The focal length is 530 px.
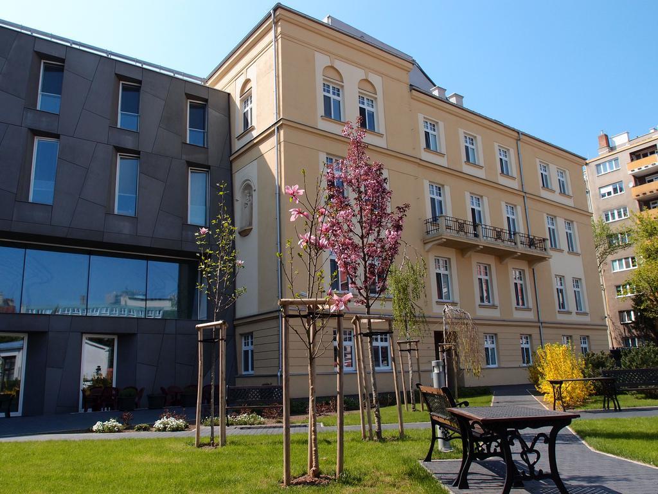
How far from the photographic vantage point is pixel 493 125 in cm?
3125

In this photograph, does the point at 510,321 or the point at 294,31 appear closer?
the point at 294,31

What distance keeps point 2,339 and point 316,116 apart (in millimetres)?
14463

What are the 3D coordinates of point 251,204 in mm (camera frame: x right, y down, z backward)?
(-3336, -1841, -23000)

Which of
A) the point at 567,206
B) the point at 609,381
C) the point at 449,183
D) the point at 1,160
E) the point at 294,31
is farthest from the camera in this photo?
the point at 567,206

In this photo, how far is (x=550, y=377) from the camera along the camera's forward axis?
15695mm

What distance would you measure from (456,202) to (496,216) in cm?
346

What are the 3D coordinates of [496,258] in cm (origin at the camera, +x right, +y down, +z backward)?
(887, 60, -2828)

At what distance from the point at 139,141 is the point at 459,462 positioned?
18.7 m

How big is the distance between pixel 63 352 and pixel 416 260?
1470cm

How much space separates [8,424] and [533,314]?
81.6ft

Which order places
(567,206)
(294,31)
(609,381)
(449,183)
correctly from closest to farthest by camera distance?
(609,381)
(294,31)
(449,183)
(567,206)

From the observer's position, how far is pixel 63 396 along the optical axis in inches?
729

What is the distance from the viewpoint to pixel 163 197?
21875 mm

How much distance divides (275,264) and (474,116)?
1620 cm

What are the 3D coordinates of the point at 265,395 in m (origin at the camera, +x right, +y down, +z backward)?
(-1.73, 4.01, -14.44)

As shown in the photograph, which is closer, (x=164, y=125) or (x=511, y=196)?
(x=164, y=125)

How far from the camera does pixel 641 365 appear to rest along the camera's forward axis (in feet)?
57.2

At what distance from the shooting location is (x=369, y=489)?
5957 millimetres

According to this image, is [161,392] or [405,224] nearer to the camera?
[161,392]

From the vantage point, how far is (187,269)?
22.5m

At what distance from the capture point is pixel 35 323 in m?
18.5

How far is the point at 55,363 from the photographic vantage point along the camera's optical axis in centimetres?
1861
